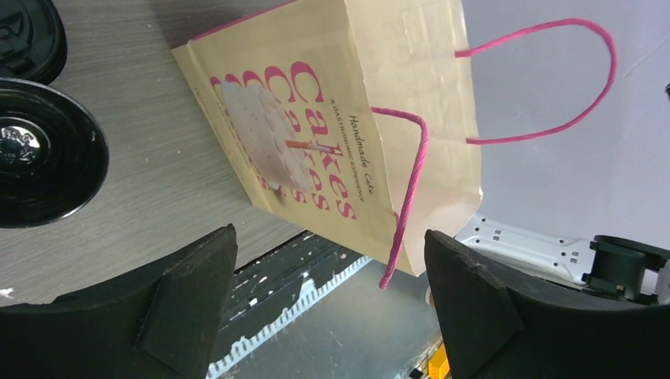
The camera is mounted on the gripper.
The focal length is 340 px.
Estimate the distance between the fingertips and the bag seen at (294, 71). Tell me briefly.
Distance is 5.3 inches.
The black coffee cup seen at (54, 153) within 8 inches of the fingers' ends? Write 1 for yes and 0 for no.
0
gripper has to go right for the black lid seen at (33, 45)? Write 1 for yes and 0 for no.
0
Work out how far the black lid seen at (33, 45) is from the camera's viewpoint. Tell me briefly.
About 9.8 inches.
